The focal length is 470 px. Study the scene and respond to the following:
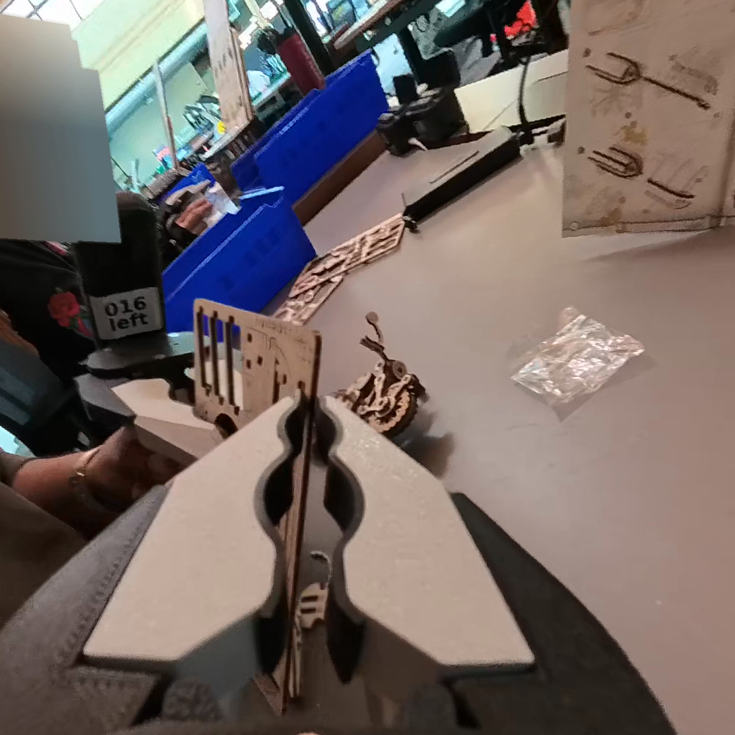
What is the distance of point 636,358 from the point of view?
280mm

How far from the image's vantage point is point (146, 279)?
274mm

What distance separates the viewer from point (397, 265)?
0.546m

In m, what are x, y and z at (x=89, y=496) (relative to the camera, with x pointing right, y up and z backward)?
(-0.213, -0.098, -0.325)

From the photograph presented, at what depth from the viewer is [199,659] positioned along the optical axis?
57mm

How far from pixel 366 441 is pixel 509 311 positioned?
290mm

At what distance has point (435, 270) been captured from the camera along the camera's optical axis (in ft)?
1.605

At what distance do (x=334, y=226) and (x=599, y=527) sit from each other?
65.5 centimetres

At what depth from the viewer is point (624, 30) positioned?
0.316 m

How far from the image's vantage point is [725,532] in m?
0.193

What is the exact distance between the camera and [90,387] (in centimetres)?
23.2

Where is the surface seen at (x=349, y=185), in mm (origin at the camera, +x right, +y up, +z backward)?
(-42, 315, -904)

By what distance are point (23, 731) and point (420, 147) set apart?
0.845 metres

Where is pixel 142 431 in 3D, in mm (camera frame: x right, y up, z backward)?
(-103, -29, -200)

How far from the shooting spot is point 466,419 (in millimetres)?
313

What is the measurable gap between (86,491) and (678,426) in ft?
1.213
